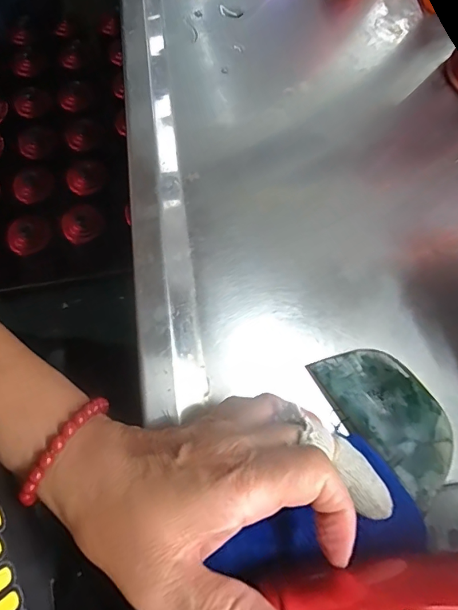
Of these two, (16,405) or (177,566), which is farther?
(16,405)

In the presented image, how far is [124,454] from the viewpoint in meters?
0.207

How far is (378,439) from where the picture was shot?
12.38 inches

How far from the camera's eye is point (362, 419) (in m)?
0.316

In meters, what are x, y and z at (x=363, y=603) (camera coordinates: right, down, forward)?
(0.049, 0.116, 0.213)

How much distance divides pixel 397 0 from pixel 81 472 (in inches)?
22.67

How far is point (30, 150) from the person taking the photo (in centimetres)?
73.1

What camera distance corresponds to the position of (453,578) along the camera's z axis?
0.222 metres

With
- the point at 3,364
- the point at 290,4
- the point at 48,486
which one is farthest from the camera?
the point at 290,4

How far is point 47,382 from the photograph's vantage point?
0.740 ft

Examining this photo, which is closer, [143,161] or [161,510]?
[161,510]

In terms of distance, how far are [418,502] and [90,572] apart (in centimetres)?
21.6

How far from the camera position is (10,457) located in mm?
205

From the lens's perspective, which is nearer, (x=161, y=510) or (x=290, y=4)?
(x=161, y=510)

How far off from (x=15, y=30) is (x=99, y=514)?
998 millimetres

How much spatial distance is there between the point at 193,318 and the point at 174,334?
0.75 inches

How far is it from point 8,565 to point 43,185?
72.7 cm

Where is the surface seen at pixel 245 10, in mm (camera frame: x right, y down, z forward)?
(19, -342, 432)

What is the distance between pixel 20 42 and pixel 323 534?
1032 millimetres

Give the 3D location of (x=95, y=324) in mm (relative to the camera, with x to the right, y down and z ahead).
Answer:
(-338, 38, 1005)

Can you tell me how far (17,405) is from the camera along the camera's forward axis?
21.1 centimetres

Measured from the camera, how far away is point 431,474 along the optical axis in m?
0.313

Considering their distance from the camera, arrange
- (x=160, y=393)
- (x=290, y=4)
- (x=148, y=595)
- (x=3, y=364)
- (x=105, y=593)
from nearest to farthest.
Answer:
(x=148, y=595) → (x=3, y=364) → (x=160, y=393) → (x=105, y=593) → (x=290, y=4)
